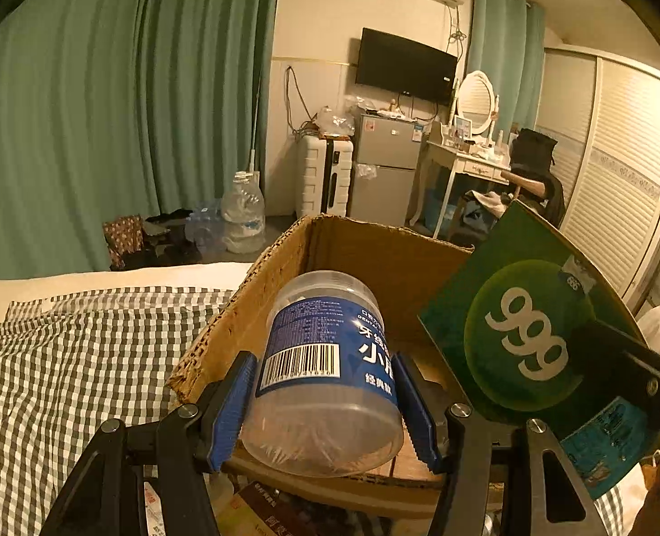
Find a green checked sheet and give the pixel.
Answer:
(72, 365)

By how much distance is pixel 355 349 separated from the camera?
0.096 metres

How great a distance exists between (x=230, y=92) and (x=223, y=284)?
68.03 inches

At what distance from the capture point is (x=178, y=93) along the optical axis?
141.8 cm

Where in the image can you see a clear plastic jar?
(329, 365)

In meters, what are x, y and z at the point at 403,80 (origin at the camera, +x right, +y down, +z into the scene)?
(0.512, -1.314, 1.571)

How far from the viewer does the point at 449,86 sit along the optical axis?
1612 mm

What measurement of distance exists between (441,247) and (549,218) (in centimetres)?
142.9

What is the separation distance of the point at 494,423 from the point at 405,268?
23.3cm

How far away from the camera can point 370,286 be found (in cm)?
31.7

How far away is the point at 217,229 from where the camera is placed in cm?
147.3

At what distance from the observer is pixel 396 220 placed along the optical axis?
184.9cm

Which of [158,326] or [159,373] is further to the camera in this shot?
[158,326]

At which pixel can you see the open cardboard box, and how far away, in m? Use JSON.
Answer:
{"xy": [370, 252], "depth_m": 0.294}

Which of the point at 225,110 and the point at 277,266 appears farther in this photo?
the point at 225,110

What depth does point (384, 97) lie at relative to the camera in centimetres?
166.2

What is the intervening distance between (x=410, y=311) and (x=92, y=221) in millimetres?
1499

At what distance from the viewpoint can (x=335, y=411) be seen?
0.253ft

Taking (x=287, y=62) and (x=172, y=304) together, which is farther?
(x=287, y=62)

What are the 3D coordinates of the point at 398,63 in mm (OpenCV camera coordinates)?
(476, -1412, 1492)
